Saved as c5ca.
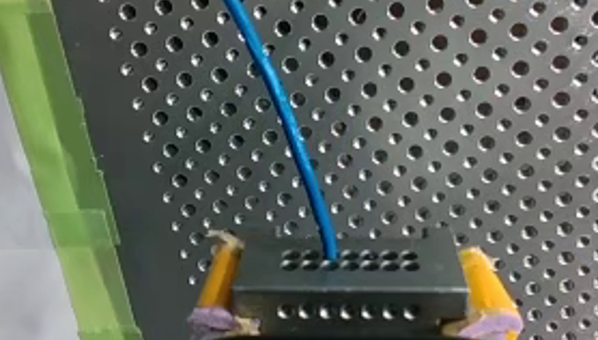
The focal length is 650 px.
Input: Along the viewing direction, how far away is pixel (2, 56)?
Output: 373 mm
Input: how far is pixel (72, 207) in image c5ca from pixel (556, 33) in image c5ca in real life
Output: 299 mm
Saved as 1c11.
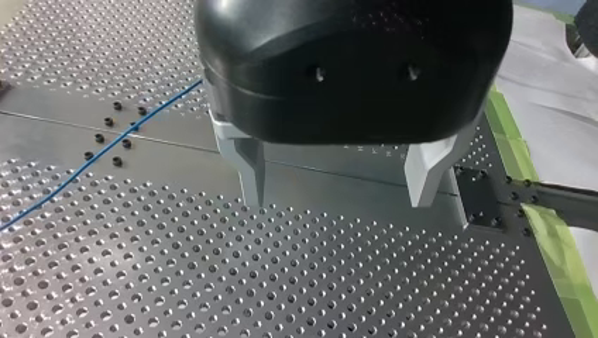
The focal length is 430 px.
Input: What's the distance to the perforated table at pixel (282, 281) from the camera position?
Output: 426 mm
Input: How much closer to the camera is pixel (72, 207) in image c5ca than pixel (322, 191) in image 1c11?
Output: 107 mm
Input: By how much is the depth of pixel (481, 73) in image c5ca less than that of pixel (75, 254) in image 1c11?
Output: 56 mm
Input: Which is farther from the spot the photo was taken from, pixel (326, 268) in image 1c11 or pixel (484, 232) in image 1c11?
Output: pixel (484, 232) in image 1c11
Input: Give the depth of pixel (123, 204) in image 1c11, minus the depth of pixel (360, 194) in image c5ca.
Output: 69 mm
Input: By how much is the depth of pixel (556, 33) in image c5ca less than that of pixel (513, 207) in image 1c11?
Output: 240 mm
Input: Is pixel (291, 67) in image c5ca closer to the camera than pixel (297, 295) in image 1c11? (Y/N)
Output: Y
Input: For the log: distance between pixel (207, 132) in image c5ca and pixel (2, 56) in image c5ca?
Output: 119 mm
